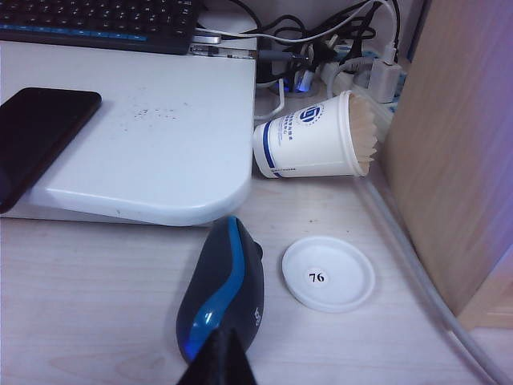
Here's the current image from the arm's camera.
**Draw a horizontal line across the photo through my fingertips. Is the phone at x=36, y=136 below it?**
No.

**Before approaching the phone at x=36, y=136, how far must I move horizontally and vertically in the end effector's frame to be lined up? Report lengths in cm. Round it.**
Left by 17cm; down by 3cm.

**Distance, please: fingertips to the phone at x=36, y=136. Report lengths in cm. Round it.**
Roughly 25cm.

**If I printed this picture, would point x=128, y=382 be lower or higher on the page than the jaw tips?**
Lower.

